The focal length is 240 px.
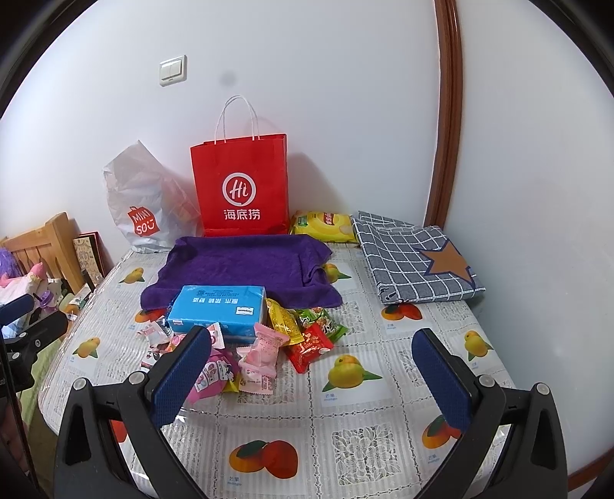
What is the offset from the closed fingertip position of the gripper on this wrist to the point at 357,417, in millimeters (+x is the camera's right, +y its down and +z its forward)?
(57, 164, 122)

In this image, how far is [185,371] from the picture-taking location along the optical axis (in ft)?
0.26

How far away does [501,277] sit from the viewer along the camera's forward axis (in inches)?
16.24

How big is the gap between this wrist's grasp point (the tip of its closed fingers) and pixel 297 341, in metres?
0.21

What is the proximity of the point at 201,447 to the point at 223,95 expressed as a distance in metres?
0.74

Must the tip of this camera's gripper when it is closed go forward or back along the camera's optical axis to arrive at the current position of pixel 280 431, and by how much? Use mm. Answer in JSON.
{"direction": "forward", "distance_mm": 106}

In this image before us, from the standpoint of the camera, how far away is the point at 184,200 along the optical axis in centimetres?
55.5

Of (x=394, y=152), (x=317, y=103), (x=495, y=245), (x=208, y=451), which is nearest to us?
(x=208, y=451)

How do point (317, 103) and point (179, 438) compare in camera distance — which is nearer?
point (179, 438)

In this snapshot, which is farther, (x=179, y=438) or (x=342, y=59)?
(x=342, y=59)

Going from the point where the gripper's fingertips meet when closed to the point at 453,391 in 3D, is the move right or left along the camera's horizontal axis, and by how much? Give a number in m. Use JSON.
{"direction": "right", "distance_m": 0.050}

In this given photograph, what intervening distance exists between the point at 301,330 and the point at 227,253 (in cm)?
30.7

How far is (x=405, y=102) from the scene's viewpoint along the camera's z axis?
0.52 metres

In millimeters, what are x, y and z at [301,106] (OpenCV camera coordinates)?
(-30, -407, 529)

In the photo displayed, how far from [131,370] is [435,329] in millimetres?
532

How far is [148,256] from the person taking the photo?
547 mm

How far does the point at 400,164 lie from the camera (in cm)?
62.8

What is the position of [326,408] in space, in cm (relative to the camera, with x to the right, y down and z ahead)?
(1.9, 19.0, 26.2)

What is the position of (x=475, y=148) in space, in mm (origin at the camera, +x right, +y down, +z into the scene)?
(432, -297, 463)

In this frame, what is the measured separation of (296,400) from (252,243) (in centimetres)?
39.9

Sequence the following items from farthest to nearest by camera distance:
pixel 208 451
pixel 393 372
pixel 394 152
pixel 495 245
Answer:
pixel 394 152 > pixel 495 245 > pixel 393 372 > pixel 208 451

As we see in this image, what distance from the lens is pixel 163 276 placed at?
428 millimetres

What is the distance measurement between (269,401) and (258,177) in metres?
0.45

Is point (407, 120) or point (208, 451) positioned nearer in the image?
point (208, 451)

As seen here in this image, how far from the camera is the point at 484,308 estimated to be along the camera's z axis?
0.47 metres

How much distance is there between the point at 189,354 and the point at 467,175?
27.85 inches

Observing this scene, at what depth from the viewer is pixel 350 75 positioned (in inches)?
18.96
